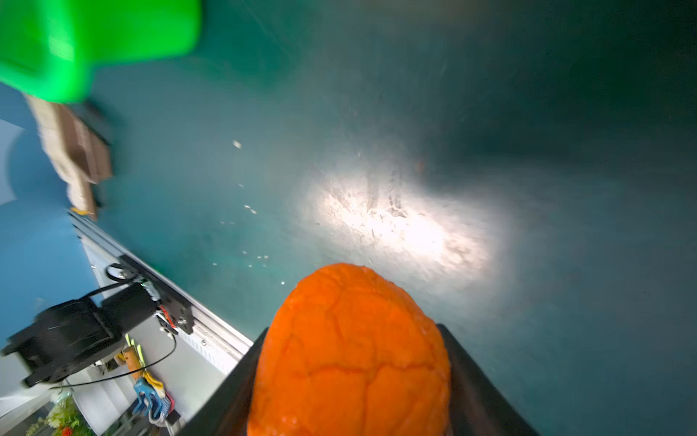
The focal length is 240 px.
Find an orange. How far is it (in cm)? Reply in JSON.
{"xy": [354, 367], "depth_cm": 6.2}
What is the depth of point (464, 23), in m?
0.13
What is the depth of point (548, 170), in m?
0.13
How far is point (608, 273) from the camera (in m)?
0.13
